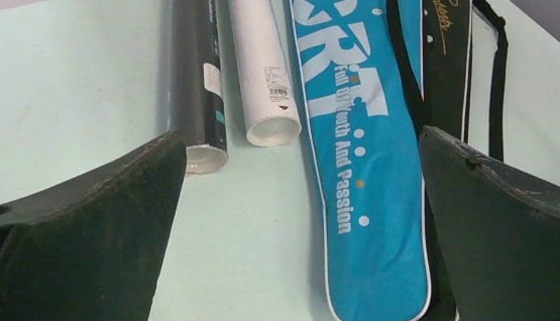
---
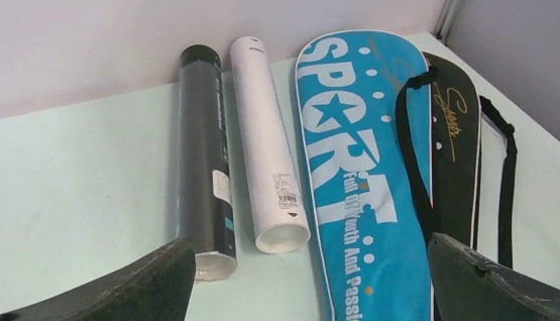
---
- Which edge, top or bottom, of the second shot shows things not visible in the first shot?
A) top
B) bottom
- A) top
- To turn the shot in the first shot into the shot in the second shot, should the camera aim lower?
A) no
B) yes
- A) no
